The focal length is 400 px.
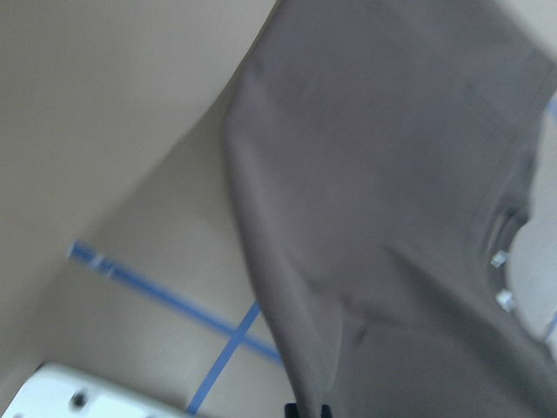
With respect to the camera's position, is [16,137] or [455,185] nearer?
[16,137]

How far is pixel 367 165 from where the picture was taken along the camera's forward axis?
387 millimetres

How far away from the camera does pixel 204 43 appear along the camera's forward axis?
0.316 m

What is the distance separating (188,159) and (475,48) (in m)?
0.317

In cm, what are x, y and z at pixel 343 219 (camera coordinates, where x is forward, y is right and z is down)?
(38.1, 6.1, 0.8)

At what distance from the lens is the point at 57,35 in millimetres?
279

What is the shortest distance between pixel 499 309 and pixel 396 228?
0.187 m

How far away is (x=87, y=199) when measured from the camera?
301 mm

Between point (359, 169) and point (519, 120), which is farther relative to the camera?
point (519, 120)

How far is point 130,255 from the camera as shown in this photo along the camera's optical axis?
318 millimetres

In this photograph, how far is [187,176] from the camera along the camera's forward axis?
0.326 m

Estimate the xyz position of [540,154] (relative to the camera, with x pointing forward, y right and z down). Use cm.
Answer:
(47.9, 31.1, -6.7)

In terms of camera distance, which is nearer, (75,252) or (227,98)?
(75,252)

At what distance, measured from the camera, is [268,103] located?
0.342 meters

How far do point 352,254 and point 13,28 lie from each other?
319mm

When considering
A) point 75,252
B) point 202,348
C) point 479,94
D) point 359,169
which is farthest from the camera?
point 479,94

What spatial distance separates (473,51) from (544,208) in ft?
0.722

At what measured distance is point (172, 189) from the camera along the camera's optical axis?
0.323 m

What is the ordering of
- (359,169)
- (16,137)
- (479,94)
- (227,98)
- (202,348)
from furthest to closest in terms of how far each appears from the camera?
(479,94), (359,169), (202,348), (227,98), (16,137)

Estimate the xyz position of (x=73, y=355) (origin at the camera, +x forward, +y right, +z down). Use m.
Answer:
(0.312, -0.159, 0.112)

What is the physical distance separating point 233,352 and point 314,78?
0.253 meters

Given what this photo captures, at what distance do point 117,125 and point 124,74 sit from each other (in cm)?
3.8

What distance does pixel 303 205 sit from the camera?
365 millimetres
